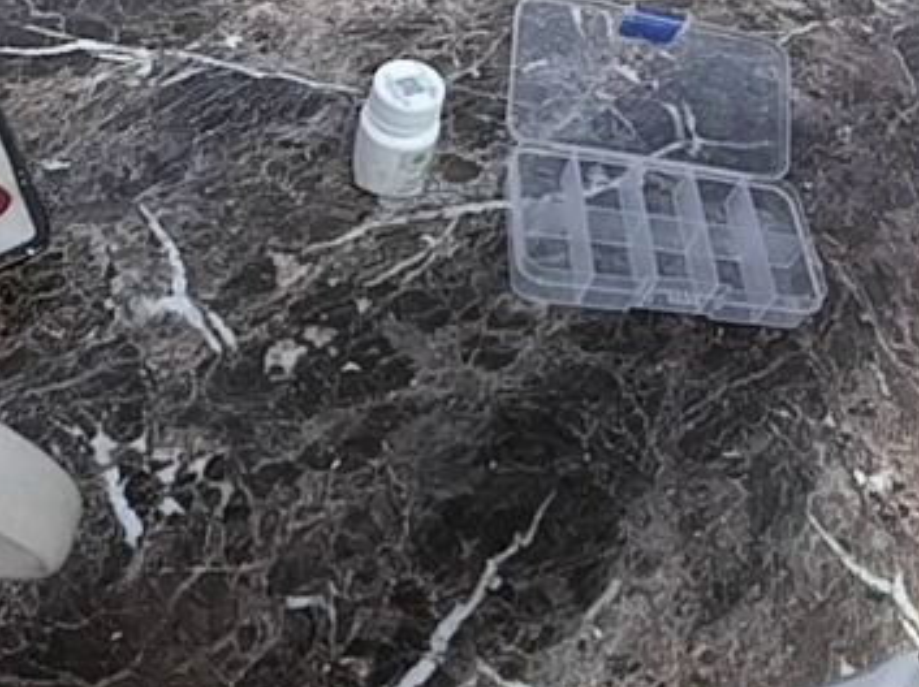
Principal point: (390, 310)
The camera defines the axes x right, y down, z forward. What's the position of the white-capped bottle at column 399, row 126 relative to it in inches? (0.1, -2.5, 12.0)
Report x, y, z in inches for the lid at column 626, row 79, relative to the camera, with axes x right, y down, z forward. (4.3, -4.3, 15.8)
